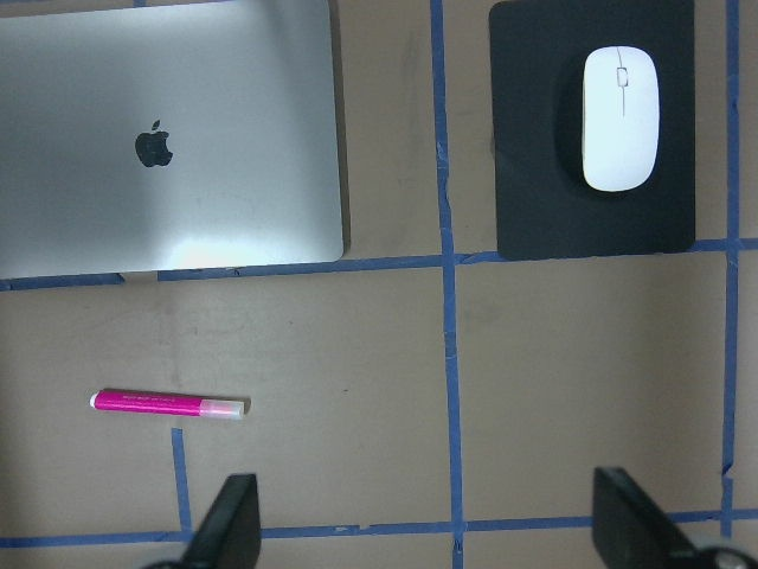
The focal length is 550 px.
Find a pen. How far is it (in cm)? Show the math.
Position in the image: (168, 404)
Endpoints: (90, 398), (247, 409)
Apparent size = √((247 - 90)² + (409 - 398)²) = 157 px
Real size ≈ 13.8 cm
Depth = focal length × real size / apparent size = 550 × 13.8 / 157 = 48.3 cm
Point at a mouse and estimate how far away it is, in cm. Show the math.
Position in the image: (621, 119)
Endpoints: (620, 46), (620, 191)
Apparent size = 191 - 46 = 145 px
Real size ≈ 11.3 cm
Depth = focal length × real size / apparent size = 550 × 11.3 / 145 = 42.9 cm
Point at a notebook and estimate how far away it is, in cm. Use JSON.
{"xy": [166, 132], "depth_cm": 45.5}
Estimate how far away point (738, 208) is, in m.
0.46
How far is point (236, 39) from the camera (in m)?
0.45
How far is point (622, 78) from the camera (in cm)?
42.8
